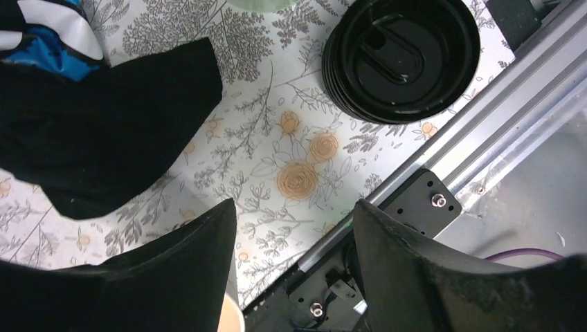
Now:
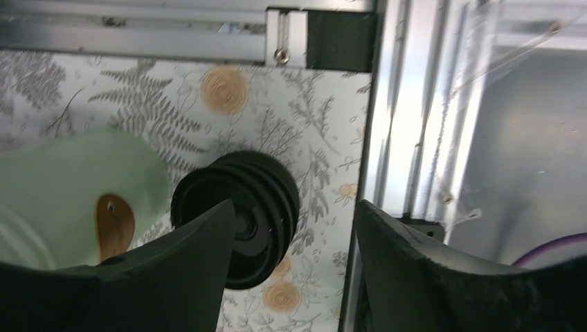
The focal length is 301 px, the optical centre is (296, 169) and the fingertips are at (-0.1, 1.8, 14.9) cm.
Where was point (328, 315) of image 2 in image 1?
[318, 226]
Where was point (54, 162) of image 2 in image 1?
out of view
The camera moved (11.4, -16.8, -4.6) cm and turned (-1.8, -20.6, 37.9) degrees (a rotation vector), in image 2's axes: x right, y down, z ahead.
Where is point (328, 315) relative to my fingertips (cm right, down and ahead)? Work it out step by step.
Same point in image 1: (318, 226)
Lens distortion: small
With the camera's turn undone = (318, 226) rotated by (1.8, 20.6, -37.9) degrees = (459, 157)
Shift in y = 157 - 315 = -158 px
Pixels from centre = 157 - 169 = -12 px
Depth = (focal length * move down - pixels from centre * move ahead) / shift = (301 * (-16.8) - (-12) * (-4.6)) / (-158) = (-5056.8 - 55.2) / (-158) = -5112 / (-158) = 32.4 cm
Right of the camera = (x - centre x) * depth / focal length = (328 - 296) * 32.4 / 301 = 3.4 cm
Down from the camera = (y - centre y) * depth / focal length = (315 - 169) * 32.4 / 301 = 15.7 cm
Offset = (right, down, depth) - fingertips = (3.4, 15.7, 32.4) - (-0.1, 1.8, 14.9) = (3.5, 13.9, 17.5) cm
Would closing now pinch that exact spot? no
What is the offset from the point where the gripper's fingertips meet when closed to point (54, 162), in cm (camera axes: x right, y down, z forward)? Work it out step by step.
Same point in image 1: out of view, so can't triangulate
Depth: about 18.0 cm
Right of the camera: about -14.7 cm
Down from the camera: about -0.4 cm
Offset = (right, down, depth) - fingertips = (-14.7, -0.4, 18.0) - (-0.1, 1.8, 14.9) = (-14.6, -2.2, 3.1) cm
Would closing now pinch that exact spot? no
